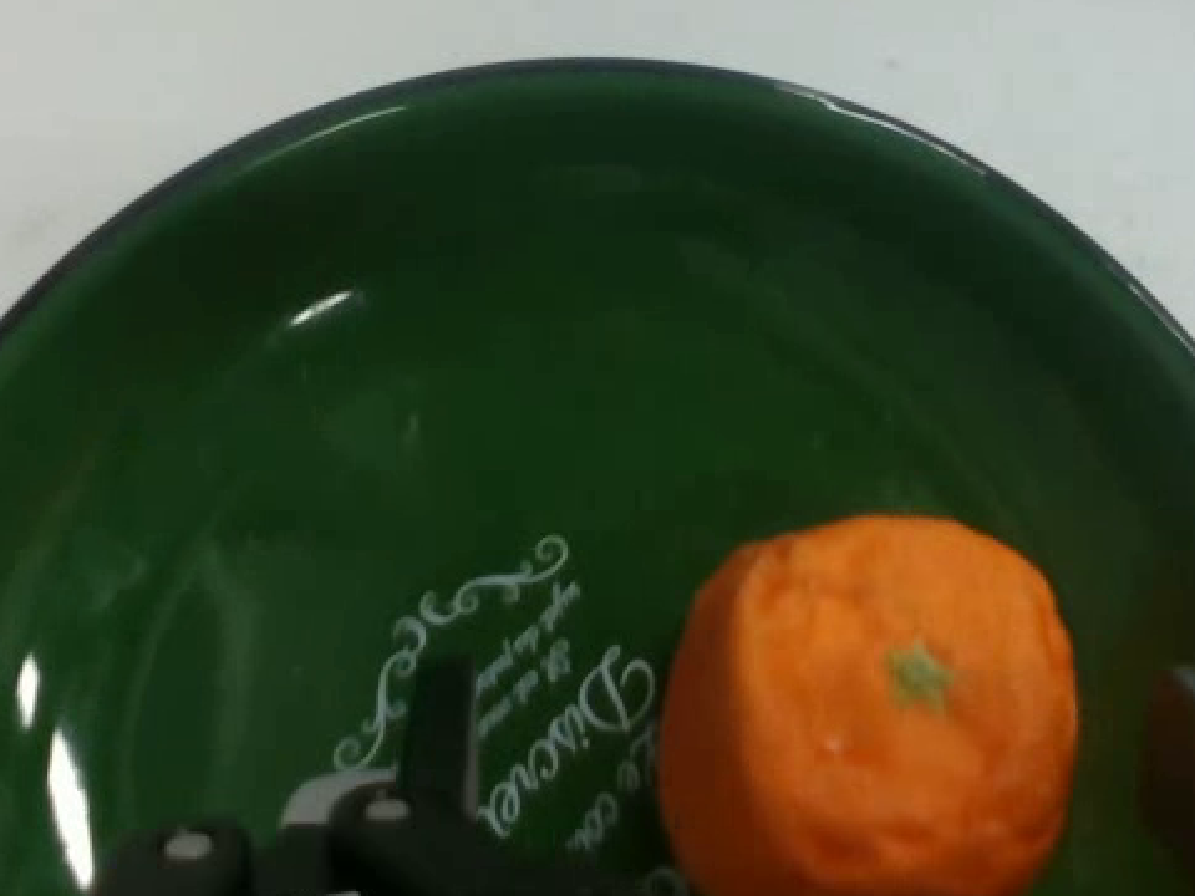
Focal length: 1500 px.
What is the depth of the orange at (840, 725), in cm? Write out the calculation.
True size: about 5.8 cm
Opposite edges: (660, 728), (1078, 723)
Apparent size = sqrt((1078 - 660)^2 + (728 - 723)^2) = 418 px
Depth = focal length * true size / apparent size = 1500 * 5.8 / 418 = 20.8 cm
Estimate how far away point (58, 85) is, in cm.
30.7
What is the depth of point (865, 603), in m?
0.202
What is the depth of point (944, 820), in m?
0.191
